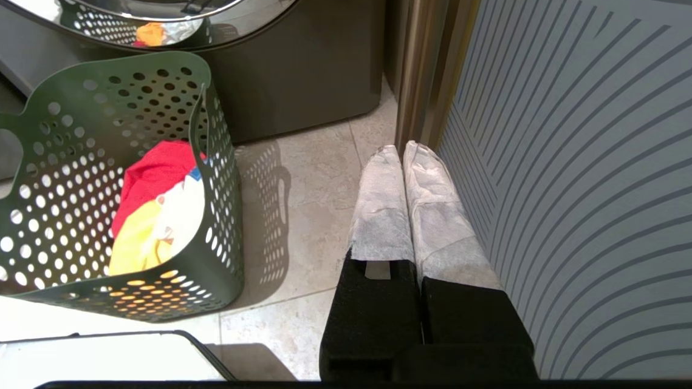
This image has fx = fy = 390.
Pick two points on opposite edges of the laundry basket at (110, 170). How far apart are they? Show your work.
Physical size ≈ 39.6 cm
Edge pixels: (110, 60), (110, 314)
Apparent size = 314 - 60 = 254 px
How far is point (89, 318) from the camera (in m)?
0.71
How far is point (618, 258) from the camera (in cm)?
22.4
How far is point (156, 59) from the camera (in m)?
0.64
